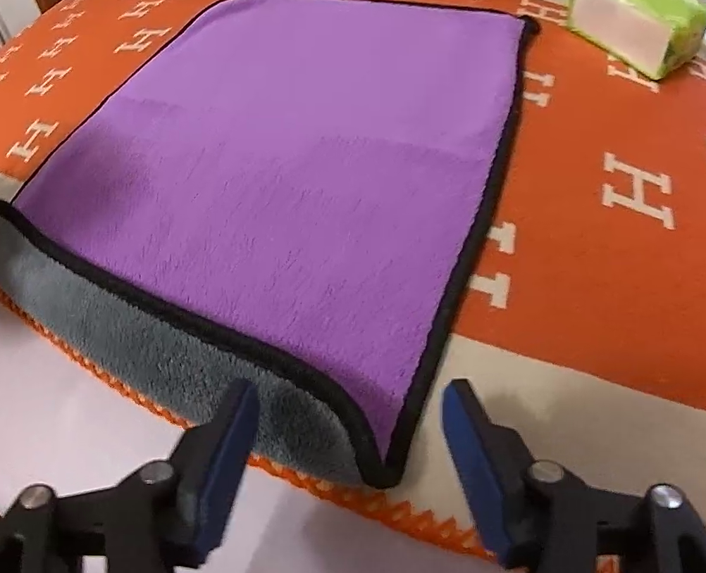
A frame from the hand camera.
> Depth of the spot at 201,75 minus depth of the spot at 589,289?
101 millimeters
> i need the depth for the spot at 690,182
200 millimeters
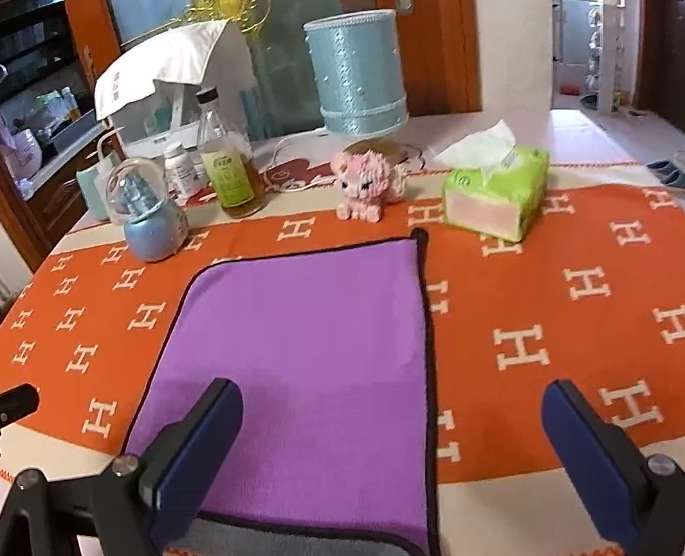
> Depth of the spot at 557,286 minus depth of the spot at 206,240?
-205 millimeters
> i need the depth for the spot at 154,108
708 millimeters
